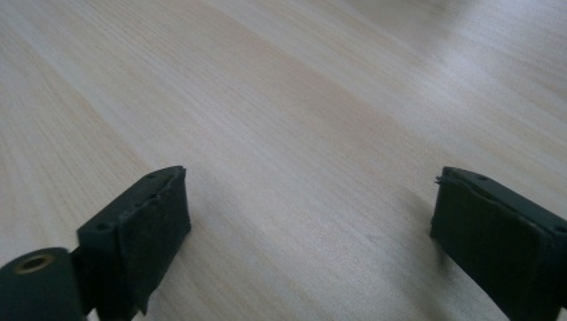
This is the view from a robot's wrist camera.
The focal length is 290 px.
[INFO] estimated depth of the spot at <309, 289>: 10.0 cm
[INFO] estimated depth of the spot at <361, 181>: 11.8 cm
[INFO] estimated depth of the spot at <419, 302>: 9.8 cm
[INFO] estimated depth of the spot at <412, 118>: 12.9 cm
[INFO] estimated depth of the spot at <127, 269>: 6.2 cm
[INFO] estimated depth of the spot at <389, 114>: 13.0 cm
